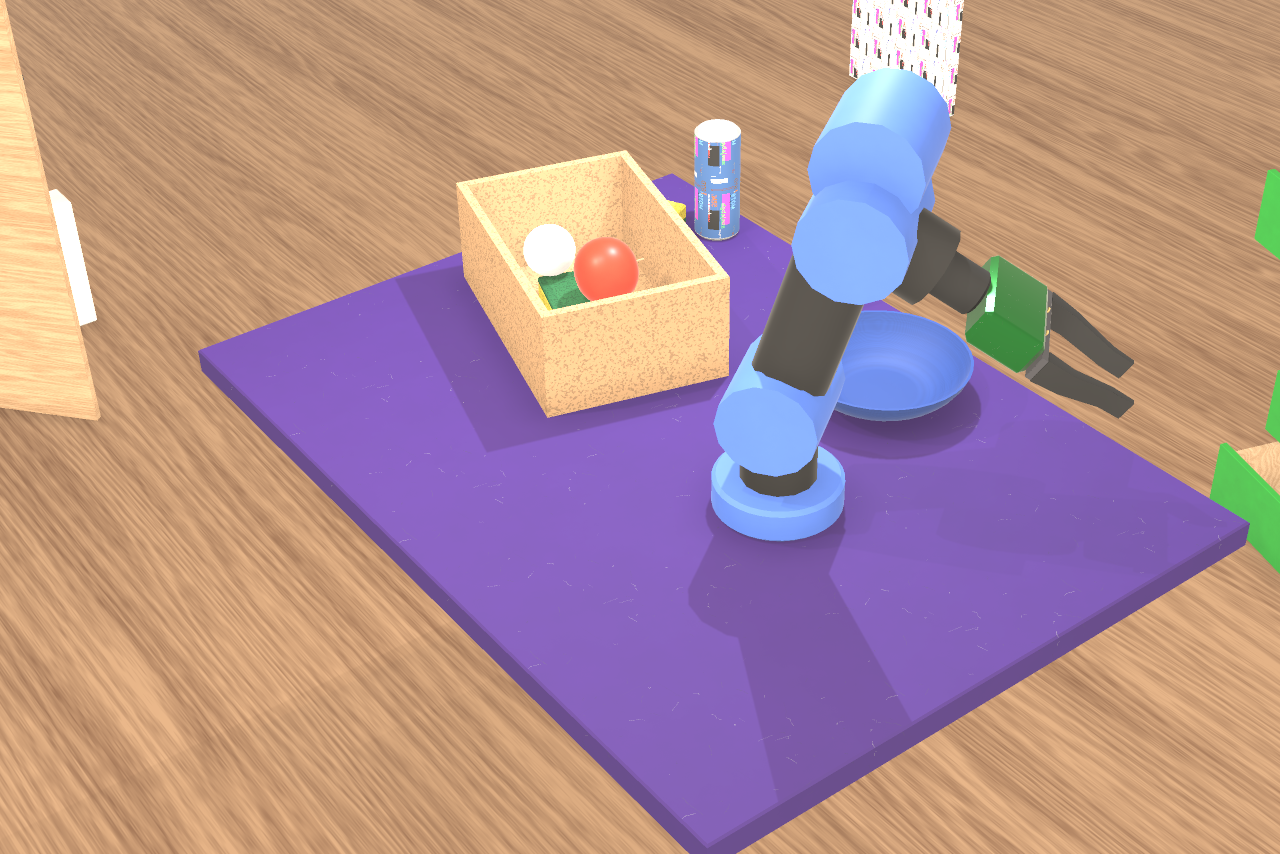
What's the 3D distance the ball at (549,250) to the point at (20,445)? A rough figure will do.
Close to 170 centimetres.
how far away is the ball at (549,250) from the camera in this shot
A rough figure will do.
Approximately 200 centimetres.
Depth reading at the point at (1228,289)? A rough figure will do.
It's roughly 370 centimetres from the lens.
